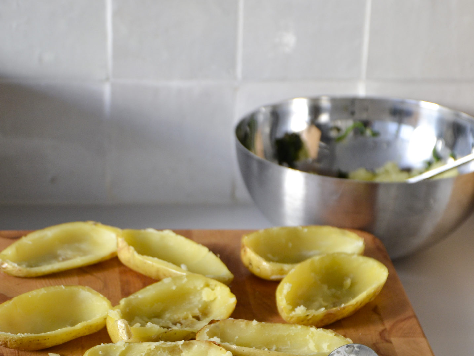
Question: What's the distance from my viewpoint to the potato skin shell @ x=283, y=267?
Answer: The potato skin shell @ x=283, y=267 sits about 0.966 m away.

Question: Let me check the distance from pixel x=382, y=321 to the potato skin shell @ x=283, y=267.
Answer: Approximately 0.088 m.

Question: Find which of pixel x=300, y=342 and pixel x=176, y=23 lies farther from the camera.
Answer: Pixel x=176, y=23, by depth.

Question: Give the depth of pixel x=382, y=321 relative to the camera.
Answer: Around 0.928 m.

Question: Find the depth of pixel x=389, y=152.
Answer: 1.179 m from the camera.

